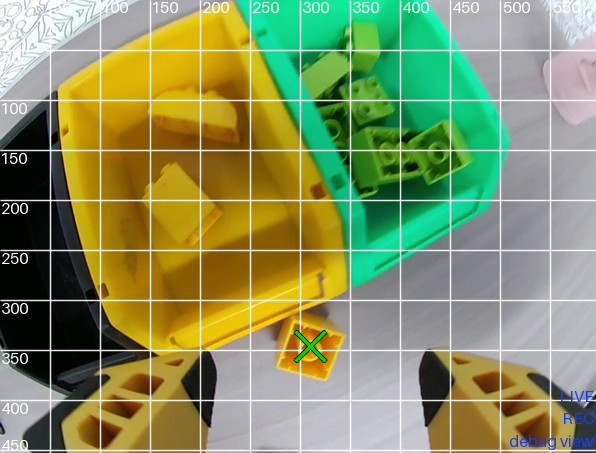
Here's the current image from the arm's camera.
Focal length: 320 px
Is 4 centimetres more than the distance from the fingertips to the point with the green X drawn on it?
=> No.
